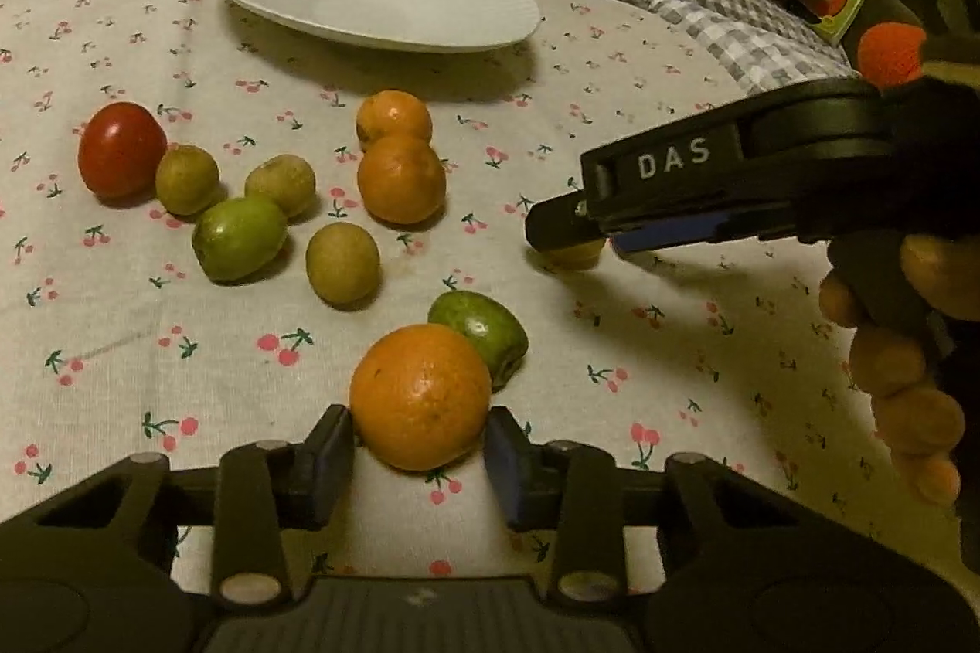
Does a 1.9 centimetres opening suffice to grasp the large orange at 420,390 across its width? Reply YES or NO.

NO

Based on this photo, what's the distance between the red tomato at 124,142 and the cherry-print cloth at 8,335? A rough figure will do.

8 centimetres

